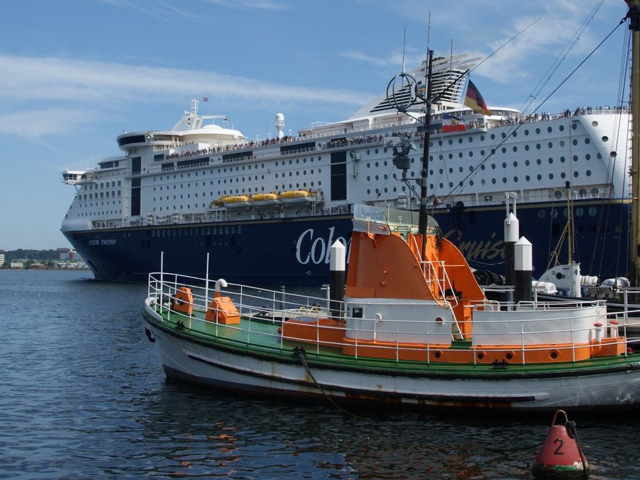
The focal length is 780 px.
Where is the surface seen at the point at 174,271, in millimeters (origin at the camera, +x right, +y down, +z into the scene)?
(-10901, 2392, 58488)

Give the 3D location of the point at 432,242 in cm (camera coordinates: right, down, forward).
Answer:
(215, 5, 1474)

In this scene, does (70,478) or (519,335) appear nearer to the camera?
(70,478)

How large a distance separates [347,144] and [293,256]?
26.7 feet

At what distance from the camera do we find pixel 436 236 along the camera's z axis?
49.7 ft

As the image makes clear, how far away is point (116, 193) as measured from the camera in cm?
6527

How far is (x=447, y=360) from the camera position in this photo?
13.5m

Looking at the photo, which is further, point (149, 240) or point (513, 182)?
point (149, 240)

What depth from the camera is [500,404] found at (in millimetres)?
12778

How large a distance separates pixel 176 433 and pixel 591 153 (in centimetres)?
3002

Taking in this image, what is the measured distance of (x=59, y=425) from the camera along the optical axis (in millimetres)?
12962

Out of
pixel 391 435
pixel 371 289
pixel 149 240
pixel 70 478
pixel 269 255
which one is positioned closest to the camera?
pixel 70 478

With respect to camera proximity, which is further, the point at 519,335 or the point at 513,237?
the point at 513,237

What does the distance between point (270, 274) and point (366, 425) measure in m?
36.7

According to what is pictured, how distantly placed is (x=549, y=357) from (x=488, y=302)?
1.50 metres

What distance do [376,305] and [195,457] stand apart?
462cm

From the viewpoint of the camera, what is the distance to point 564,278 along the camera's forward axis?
23.8 meters

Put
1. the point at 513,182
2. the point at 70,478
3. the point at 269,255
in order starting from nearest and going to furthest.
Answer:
the point at 70,478, the point at 513,182, the point at 269,255

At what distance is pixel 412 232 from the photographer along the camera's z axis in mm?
14681

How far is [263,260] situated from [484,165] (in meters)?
15.9

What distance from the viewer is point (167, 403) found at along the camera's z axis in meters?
14.7

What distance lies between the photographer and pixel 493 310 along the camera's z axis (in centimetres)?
1339

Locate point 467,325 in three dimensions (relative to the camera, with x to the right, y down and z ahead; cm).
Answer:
(268, 154, 1410)
